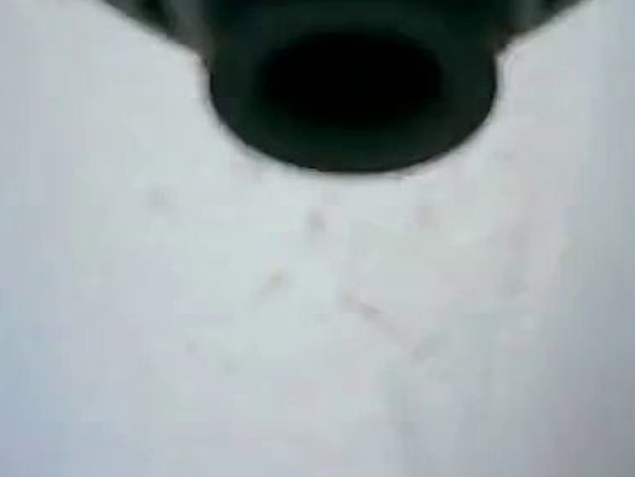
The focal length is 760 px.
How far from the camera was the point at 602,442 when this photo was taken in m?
0.24

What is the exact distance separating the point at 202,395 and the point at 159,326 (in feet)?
0.08

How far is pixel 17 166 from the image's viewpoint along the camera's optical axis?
228mm

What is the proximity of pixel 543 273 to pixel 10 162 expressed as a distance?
16.4 cm

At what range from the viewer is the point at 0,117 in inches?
8.97

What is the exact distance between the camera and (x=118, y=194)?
0.23m

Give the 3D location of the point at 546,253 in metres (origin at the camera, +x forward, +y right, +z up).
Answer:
(0.236, 0.072, -0.005)

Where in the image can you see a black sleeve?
[351, 83]

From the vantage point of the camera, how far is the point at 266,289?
0.23 m

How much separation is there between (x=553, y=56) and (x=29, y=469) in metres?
0.20

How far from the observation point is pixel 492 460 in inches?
9.31

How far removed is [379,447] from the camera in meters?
0.23

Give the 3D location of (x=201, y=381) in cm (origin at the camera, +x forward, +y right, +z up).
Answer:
(23.2, -3.5, -4.4)

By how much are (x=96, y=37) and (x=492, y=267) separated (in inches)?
5.40

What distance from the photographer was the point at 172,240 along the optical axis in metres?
0.23
